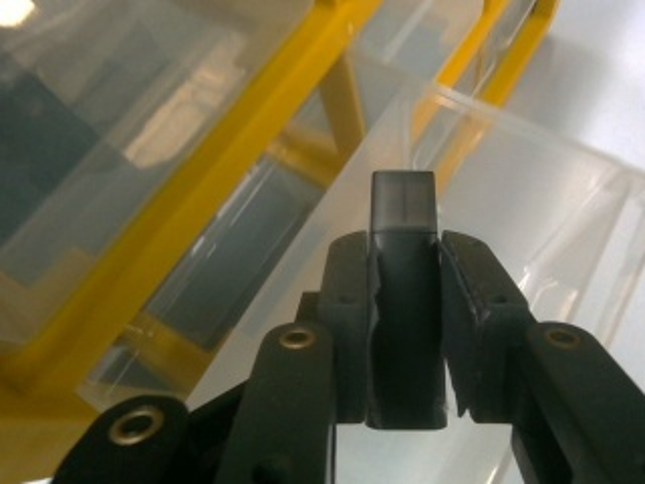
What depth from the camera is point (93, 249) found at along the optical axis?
0.329 feet

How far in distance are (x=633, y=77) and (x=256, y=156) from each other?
14.42 inches

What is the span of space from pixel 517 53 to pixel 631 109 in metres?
0.10

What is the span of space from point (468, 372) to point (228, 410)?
41mm

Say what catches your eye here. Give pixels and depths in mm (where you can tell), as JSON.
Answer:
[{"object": "small dark grey rectangular block", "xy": [402, 206], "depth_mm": 92}, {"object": "pulled-out clear plastic drawer", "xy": [581, 216]}]

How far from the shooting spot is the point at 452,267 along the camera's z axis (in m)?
0.08

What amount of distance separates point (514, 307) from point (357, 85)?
0.10 m

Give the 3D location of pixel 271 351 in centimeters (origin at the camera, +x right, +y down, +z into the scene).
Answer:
(-0.8, 1.7, 6.8)

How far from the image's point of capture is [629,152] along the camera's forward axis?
0.31 meters

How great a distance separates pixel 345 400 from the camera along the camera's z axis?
0.08 metres

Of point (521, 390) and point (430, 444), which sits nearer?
point (521, 390)

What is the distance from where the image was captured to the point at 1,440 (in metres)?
0.09

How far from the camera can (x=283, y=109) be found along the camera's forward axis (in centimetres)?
11.7

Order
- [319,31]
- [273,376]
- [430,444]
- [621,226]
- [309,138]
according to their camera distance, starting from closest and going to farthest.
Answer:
[273,376]
[319,31]
[309,138]
[430,444]
[621,226]

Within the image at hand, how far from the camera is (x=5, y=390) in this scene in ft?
0.30

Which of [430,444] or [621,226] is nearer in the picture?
[430,444]

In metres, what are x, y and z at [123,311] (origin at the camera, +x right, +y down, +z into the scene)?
(-0.045, 0.016, 0.104)

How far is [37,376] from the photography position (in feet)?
0.31
